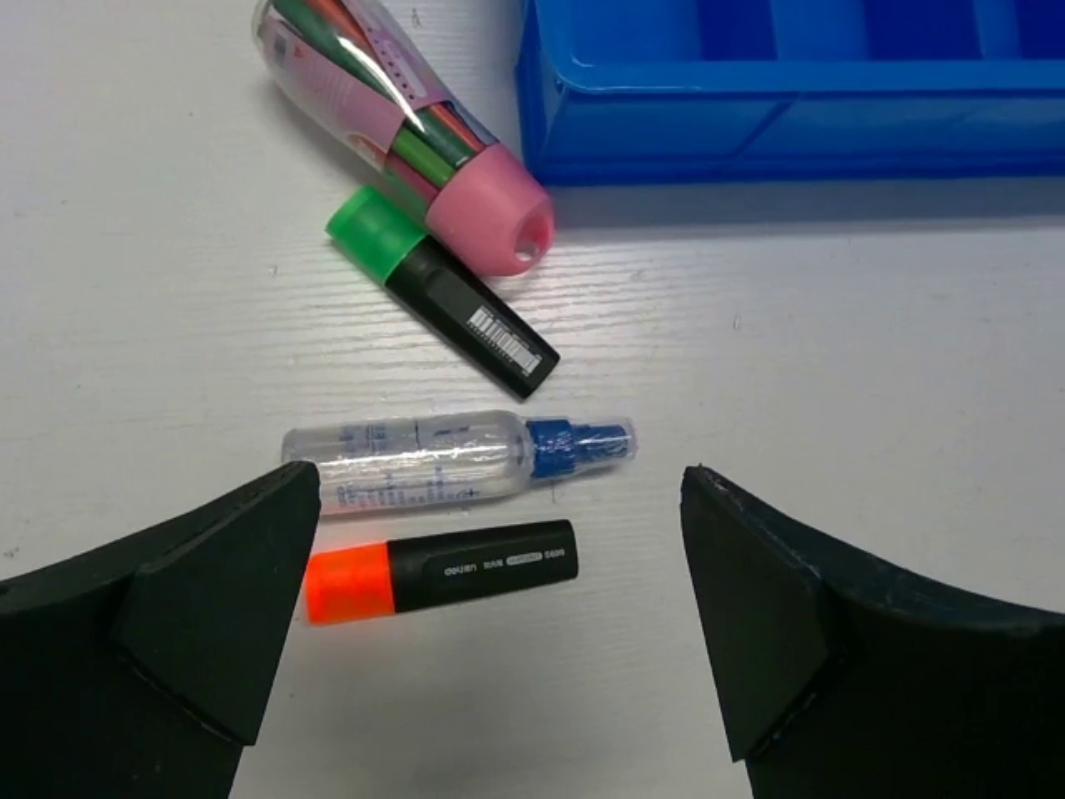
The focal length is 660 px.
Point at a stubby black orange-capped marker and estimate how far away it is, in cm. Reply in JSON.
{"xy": [405, 575], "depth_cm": 24.4}
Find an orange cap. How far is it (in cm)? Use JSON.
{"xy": [350, 581], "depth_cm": 24.2}
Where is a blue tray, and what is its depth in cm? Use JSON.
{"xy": [638, 90], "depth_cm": 20.3}
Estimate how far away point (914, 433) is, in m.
0.293
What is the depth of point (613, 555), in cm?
27.0
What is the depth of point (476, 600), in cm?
26.0
